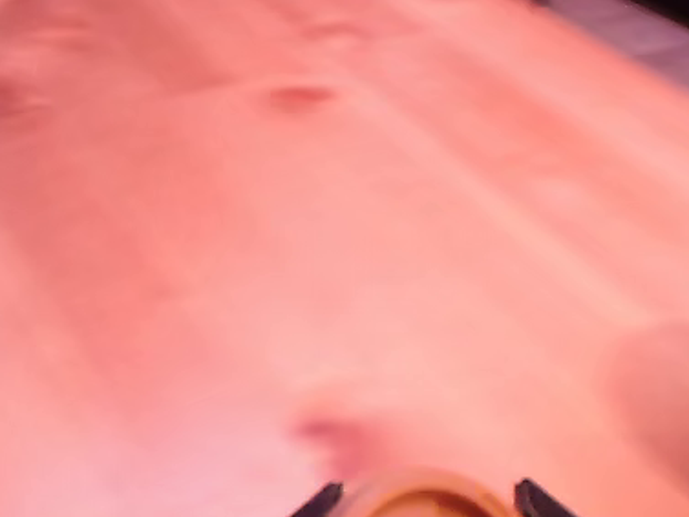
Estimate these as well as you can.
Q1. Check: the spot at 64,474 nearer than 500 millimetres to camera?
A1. Yep

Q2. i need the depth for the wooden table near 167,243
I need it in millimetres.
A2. 329

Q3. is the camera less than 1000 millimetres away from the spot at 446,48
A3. Yep

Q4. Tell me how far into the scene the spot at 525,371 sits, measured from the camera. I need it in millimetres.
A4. 289

